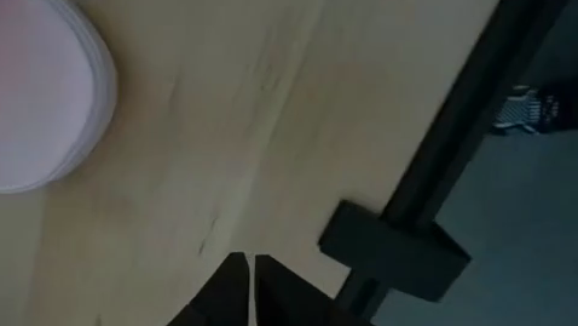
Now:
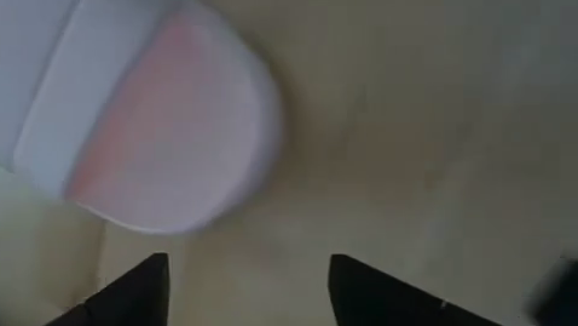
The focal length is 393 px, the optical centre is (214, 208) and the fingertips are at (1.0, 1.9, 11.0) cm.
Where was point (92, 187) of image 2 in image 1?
out of view
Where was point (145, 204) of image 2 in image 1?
out of view
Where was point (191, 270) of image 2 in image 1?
[48, 230]
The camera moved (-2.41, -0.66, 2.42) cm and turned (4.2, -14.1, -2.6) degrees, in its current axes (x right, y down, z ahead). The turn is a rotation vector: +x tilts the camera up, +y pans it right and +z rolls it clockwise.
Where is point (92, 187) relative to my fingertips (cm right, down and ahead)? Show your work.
Match in image 1: out of view, so can't triangulate
Depth by eye ≈ 15.8 cm
Right of the camera = (x - centre x) × depth / focal length = (92 - 214) × 15.8 / 393 = -4.9 cm
Down from the camera = (y - centre y) × depth / focal length = (187 - 208) × 15.8 / 393 = -0.8 cm
Offset = (right, down, depth) - fingertips = (-4.9, -0.8, 15.8) - (1.0, 1.9, 11.0) = (-5.9, -2.7, 4.8) cm
Would the fingertips close on that exact spot? no
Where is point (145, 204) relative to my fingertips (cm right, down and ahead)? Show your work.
Match in image 1: out of view, so can't triangulate
Depth by eye ≈ 16.3 cm
Right of the camera = (x - centre x) × depth / focal length = (145 - 214) × 16.3 / 393 = -2.9 cm
Down from the camera = (y - centre y) × depth / focal length = (204 - 208) × 16.3 / 393 = -0.2 cm
Offset = (right, down, depth) - fingertips = (-2.9, -0.2, 16.3) - (1.0, 1.9, 11.0) = (-3.9, -2.1, 5.3) cm
Would the fingertips close on that exact spot? no
